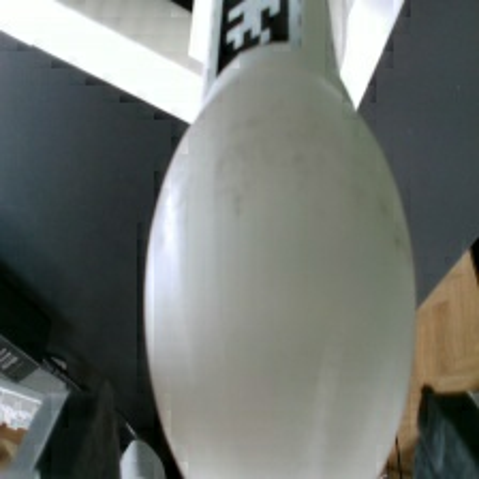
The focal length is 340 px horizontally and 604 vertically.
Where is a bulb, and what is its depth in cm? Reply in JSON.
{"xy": [281, 287], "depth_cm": 5.3}
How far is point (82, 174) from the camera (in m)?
0.264
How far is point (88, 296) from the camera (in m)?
0.344
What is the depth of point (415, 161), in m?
0.239
